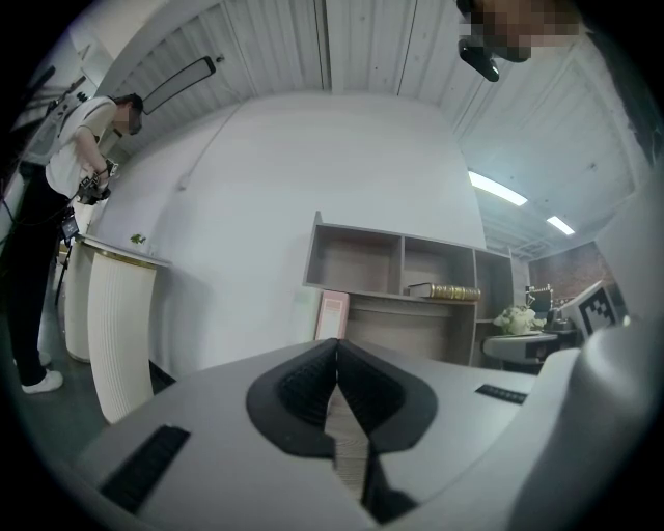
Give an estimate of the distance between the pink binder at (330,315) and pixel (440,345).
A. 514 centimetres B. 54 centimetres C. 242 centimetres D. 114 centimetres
B. 54 centimetres
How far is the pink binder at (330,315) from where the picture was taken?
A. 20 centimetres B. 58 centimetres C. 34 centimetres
C. 34 centimetres
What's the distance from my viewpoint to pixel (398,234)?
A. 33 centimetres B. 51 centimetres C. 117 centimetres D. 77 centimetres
B. 51 centimetres
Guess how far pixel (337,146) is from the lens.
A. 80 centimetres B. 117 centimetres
A. 80 centimetres
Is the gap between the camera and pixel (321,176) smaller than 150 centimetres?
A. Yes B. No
A. Yes
